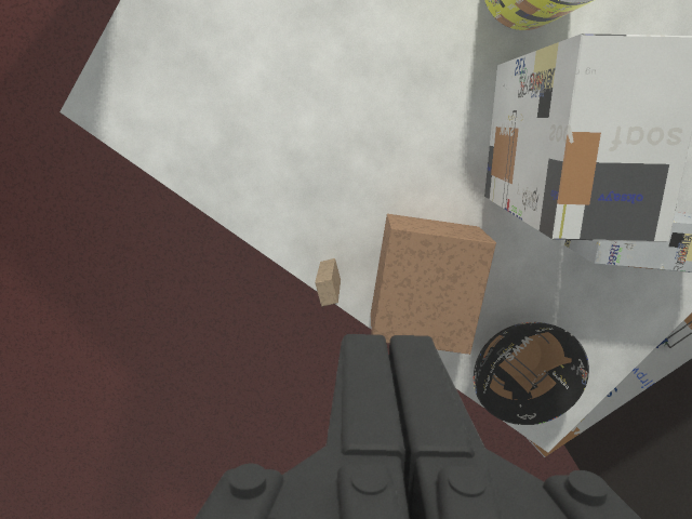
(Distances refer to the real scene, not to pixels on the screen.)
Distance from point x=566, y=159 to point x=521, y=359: 0.268 metres
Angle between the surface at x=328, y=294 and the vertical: 89°
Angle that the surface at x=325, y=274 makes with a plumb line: 0°
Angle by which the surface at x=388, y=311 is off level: 0°
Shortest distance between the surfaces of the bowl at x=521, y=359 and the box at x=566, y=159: 0.105 metres
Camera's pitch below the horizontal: 74°
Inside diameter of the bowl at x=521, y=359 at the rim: 0.103 metres
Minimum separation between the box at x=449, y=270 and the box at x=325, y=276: 0.033 metres
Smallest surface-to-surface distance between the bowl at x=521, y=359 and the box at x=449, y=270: 0.016 metres
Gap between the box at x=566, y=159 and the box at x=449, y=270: 0.028 metres
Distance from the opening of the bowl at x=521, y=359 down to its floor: 0.039 metres
